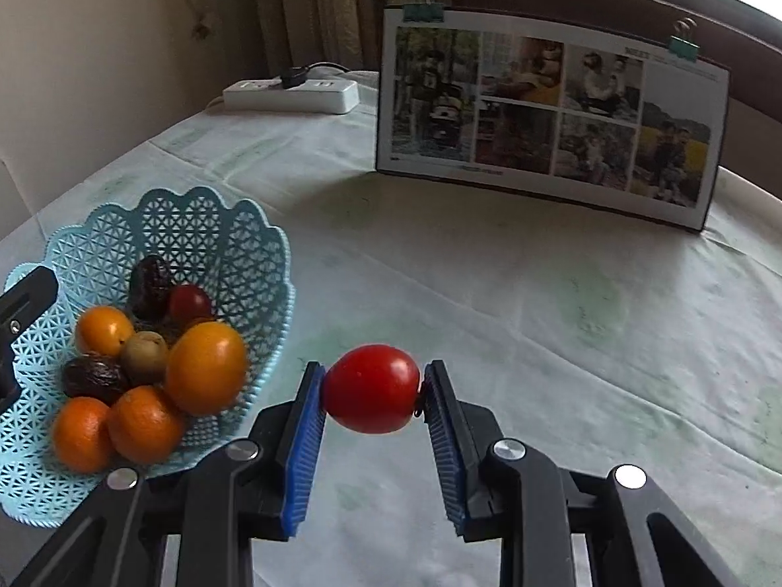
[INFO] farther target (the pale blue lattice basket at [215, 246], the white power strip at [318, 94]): white power strip
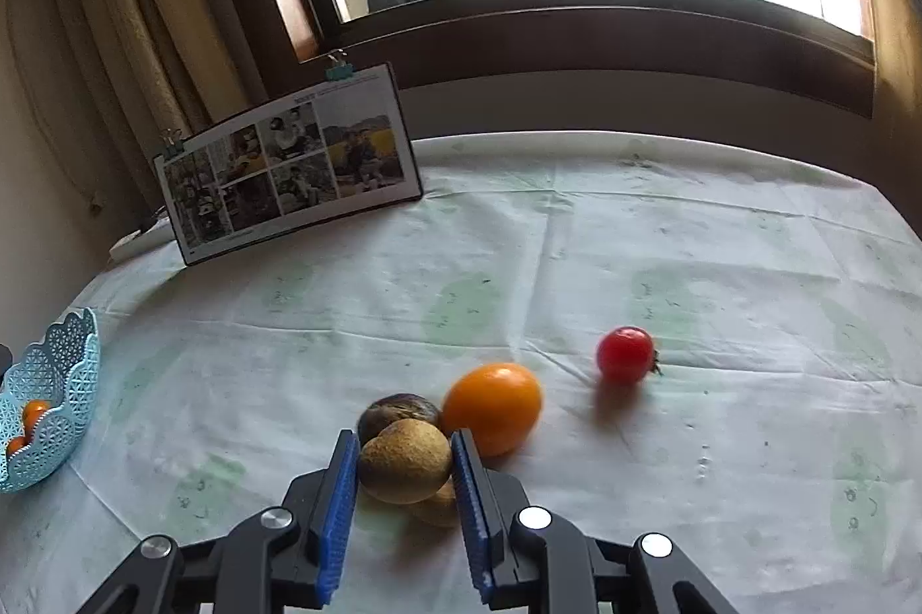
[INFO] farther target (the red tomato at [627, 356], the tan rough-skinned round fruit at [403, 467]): red tomato
